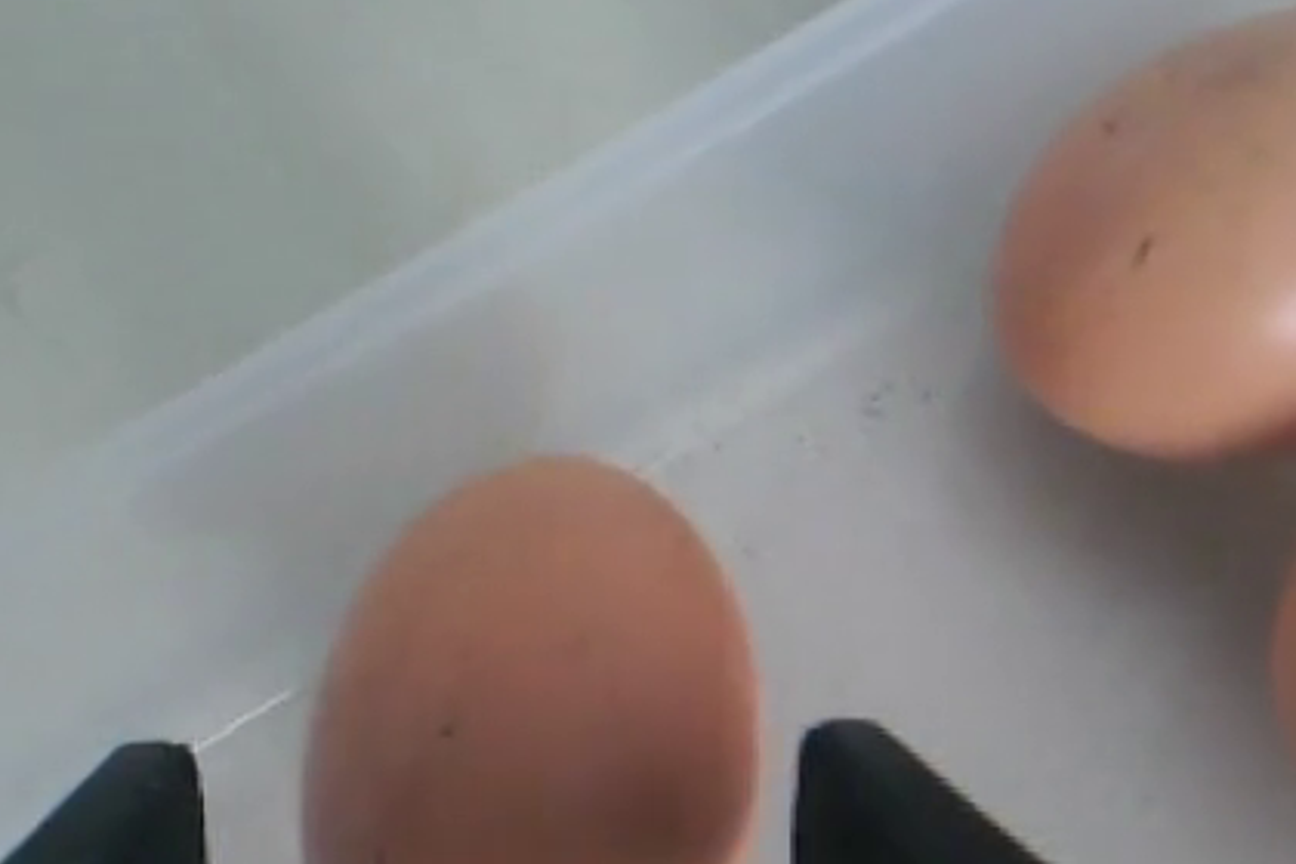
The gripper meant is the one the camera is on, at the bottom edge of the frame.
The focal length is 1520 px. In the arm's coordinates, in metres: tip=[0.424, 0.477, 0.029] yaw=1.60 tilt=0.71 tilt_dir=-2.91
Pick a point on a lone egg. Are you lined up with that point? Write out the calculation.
Lone egg: pixel (526, 772)
Spot straight below the gripper: (497, 847)
Offset right in the image ~ 0.002 m
Offset up in the image ~ 0.006 m
Image right, in the arm's axes = (cos(yaw), sin(yaw)) = (cos(1.60), sin(1.60)) = (-0.029, 1.000)
Image up, in the arm's axes = (-sin(yaw), cos(yaw)) = (-1.000, -0.029)
Move = offset right * image right + offset up * image up = 0.002 * (-0.029, 1.000) + 0.006 * (-1.000, -0.029) = (-0.006, 0.002) m
New position = tip + move = (0.424, 0.477) + (-0.006, 0.002) = (0.418, 0.479) m
Distance to move = sqrt((-0.006)**2 + 0.002**2) = 0.006 m
Lined up (within 0.02 m)? 0.006 < 0.02, so yes
